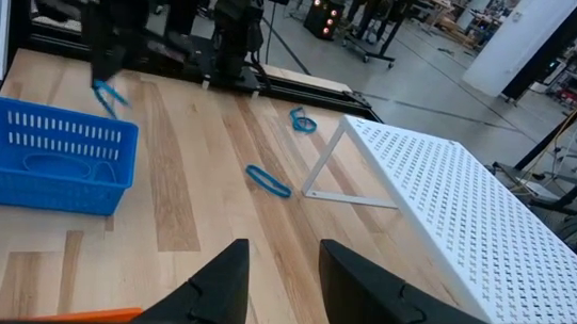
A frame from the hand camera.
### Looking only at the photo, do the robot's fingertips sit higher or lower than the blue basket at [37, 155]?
Lower.

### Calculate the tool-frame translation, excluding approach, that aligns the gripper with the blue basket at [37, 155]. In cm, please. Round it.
26 cm left; 4 cm down.

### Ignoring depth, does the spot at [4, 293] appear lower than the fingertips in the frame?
Yes.

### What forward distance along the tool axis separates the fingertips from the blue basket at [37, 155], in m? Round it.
Approximately 0.29 m.

